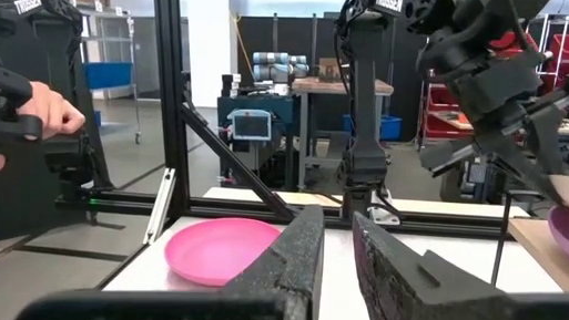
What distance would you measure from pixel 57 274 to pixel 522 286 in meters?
2.137

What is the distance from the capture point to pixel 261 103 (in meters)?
2.583

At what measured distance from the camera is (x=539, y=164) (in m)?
0.331

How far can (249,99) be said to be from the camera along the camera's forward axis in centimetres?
258.6

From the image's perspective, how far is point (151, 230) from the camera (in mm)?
643

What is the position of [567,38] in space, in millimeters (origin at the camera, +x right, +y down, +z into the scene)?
(2868, -1237, 3496)

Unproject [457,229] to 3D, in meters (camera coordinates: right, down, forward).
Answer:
(0.322, 0.130, 0.657)

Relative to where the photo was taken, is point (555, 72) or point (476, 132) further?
point (555, 72)

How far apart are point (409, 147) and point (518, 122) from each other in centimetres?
412.7

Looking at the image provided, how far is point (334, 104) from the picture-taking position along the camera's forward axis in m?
3.443

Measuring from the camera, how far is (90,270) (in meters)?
1.954

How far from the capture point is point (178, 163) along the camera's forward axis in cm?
69.7

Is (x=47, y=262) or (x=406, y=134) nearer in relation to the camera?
(x=47, y=262)

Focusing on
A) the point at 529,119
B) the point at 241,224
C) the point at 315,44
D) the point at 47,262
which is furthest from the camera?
the point at 315,44

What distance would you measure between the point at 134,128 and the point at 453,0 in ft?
15.550

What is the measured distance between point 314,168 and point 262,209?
2.522 m

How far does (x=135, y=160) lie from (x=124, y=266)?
139.53 inches

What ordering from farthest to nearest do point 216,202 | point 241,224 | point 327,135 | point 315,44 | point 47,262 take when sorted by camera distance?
1. point 315,44
2. point 327,135
3. point 47,262
4. point 216,202
5. point 241,224

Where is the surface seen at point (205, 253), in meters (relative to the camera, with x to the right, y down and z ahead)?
(-0.127, 0.150, 0.587)

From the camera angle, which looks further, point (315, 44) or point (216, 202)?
point (315, 44)

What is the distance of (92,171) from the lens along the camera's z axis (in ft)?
2.529

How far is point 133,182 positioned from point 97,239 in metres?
0.977

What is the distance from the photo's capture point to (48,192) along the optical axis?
2.337 meters
